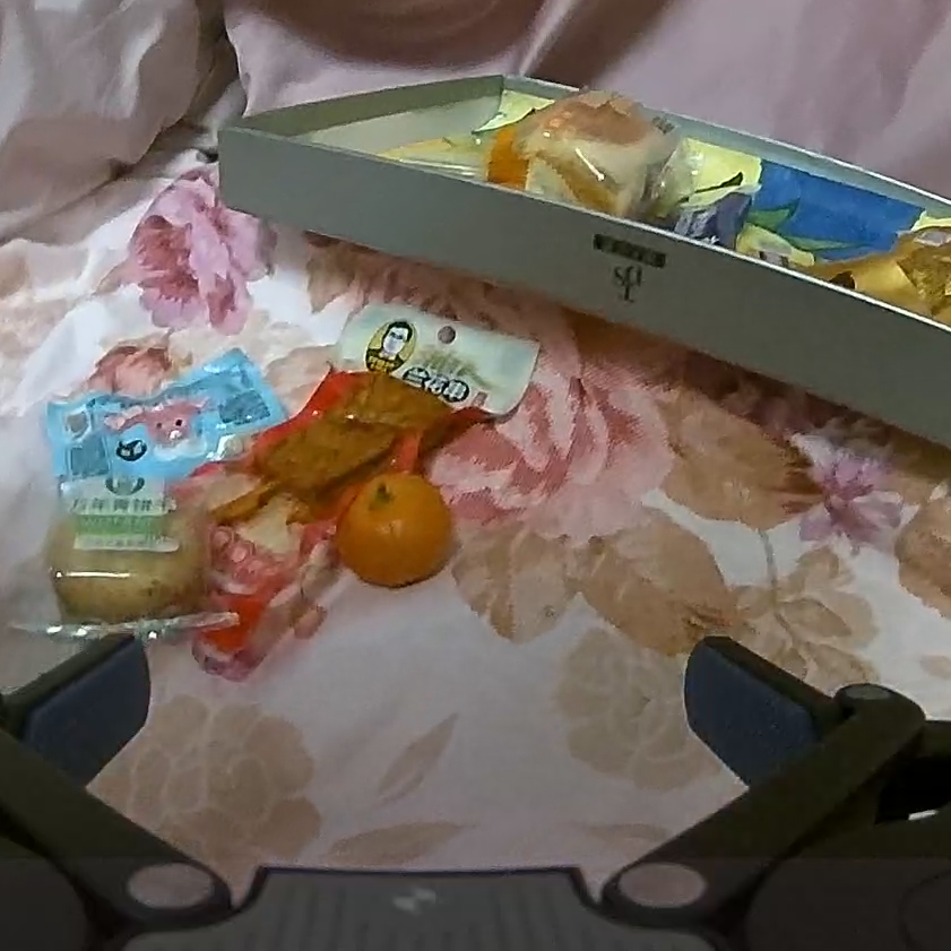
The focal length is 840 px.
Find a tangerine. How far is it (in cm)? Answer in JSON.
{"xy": [394, 529], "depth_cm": 25.0}
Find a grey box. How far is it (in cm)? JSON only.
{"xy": [521, 244], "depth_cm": 26.4}
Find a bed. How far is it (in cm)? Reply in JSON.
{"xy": [634, 617], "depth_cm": 24.6}
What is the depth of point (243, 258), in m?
0.382
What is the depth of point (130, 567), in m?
0.223
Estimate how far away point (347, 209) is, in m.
0.299
